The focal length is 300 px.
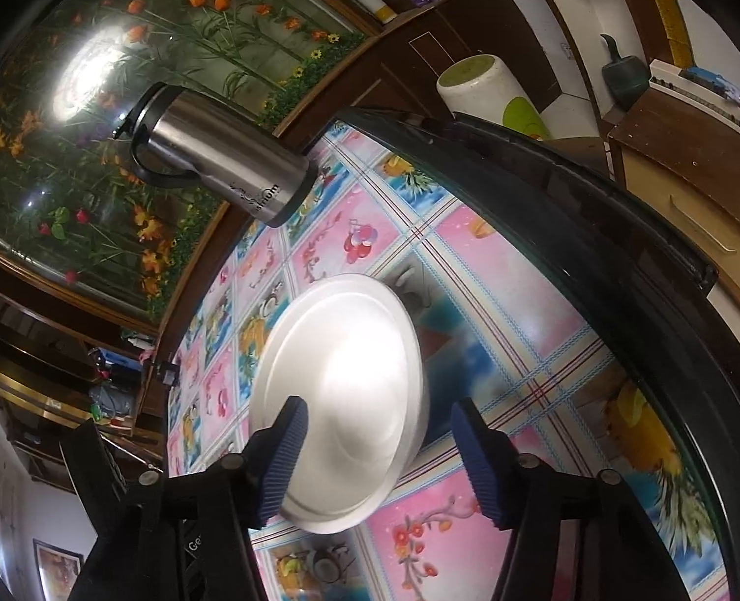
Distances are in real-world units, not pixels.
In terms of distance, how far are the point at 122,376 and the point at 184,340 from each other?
1340 mm

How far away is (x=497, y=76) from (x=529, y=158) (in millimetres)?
848

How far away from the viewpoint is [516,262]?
163 millimetres

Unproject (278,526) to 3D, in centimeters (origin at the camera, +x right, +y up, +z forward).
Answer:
(-8.6, -20.3, 21.0)

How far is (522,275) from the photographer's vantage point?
15.7cm

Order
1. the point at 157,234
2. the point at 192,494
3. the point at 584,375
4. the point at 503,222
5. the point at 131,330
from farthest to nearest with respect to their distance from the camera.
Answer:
the point at 131,330 → the point at 157,234 → the point at 503,222 → the point at 584,375 → the point at 192,494

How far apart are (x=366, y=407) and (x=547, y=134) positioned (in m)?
1.215

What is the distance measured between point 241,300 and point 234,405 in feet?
0.571

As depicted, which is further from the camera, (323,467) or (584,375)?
(323,467)

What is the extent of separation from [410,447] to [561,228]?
0.465 ft

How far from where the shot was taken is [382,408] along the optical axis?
186 mm

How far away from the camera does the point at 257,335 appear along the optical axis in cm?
36.2

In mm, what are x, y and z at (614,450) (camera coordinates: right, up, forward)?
(107, -64, 88)

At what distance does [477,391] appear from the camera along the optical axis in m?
0.150

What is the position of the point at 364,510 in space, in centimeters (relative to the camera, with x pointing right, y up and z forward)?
(-0.3, -8.9, 10.6)

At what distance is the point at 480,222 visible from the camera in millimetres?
193

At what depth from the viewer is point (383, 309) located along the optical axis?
15.3 cm

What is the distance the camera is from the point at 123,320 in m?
1.232

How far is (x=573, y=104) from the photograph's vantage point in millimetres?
952

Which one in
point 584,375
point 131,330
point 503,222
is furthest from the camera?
point 131,330

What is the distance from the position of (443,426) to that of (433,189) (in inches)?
7.31

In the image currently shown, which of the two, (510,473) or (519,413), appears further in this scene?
(519,413)

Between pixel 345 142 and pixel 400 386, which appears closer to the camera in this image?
pixel 400 386
